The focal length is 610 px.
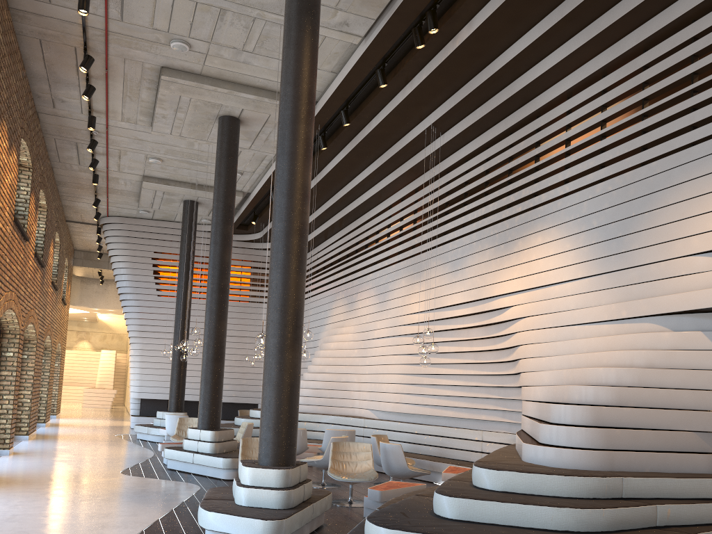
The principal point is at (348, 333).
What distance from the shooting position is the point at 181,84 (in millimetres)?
9410

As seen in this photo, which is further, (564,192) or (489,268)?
(489,268)

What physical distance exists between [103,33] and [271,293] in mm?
5048

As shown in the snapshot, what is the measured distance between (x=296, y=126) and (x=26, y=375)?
10.5 metres

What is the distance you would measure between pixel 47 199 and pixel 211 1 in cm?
809

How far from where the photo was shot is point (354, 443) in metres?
8.37

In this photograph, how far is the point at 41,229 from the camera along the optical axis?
1365cm

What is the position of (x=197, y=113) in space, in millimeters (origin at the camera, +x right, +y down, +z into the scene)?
(-2565, -3730, 10410)

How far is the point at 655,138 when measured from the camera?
6.22 metres

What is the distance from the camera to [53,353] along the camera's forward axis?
18.1 meters

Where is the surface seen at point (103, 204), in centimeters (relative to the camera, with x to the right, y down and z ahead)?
(-664, -350, 1662)

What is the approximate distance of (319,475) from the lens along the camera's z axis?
33.9ft

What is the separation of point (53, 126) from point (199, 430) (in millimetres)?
6543

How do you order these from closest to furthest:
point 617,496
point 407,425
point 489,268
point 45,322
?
point 617,496
point 489,268
point 407,425
point 45,322

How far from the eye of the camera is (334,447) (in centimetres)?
822

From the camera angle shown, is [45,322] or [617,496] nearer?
[617,496]

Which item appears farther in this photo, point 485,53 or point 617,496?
point 485,53

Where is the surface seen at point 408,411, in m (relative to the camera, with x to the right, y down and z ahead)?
(1.09, 1.43, 11.22)

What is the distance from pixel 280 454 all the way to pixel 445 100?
5936 mm

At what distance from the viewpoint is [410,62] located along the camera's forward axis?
8.37m

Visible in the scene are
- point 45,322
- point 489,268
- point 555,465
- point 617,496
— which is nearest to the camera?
point 617,496

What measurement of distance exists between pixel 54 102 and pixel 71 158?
2.87m

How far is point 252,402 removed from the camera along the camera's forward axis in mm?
18270
